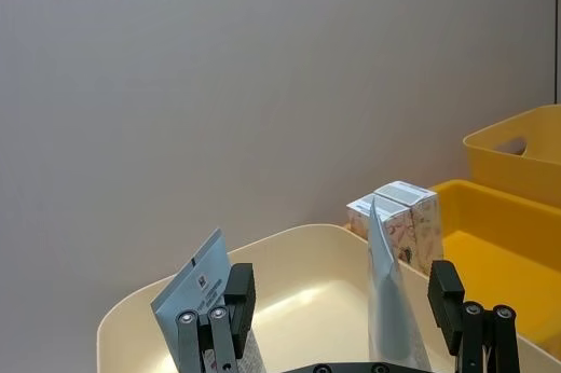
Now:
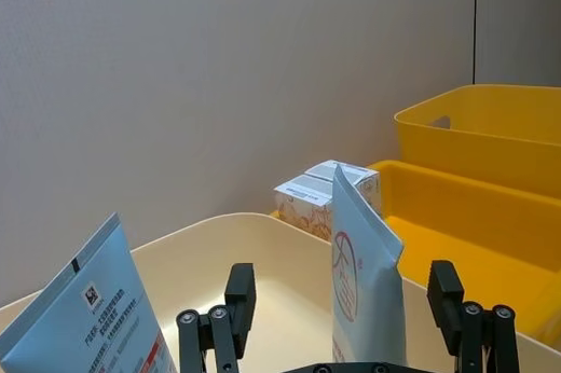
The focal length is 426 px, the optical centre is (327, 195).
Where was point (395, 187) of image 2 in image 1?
[462, 204]
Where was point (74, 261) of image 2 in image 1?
[193, 259]
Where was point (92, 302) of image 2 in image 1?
[202, 285]
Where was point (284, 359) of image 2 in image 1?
[346, 347]
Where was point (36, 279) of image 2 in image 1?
[168, 268]
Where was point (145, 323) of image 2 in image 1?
hidden
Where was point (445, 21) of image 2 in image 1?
[520, 45]
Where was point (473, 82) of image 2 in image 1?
[554, 101]
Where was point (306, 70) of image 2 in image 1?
[379, 103]
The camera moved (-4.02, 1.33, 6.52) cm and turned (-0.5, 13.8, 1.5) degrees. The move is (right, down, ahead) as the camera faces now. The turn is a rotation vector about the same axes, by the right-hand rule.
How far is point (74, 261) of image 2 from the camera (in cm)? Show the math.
In image 1: (193, 259)
Lens distortion: small
Corrected for the turn = (193, 259) rotated by (0.5, -13.8, -1.5) degrees = (71, 268)
Shift in y = 268 − 261 = 7 px, too small to triangulate
Depth by eye ≈ 14.4 cm
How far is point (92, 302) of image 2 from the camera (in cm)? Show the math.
In image 1: (202, 285)
Lens distortion: small
Corrected for the turn = (202, 285) rotated by (0.5, -13.8, -1.5) degrees = (83, 296)
Shift in x = 83 − 92 = -9 px, too small to triangulate
Depth by eye ≈ 14.8 cm
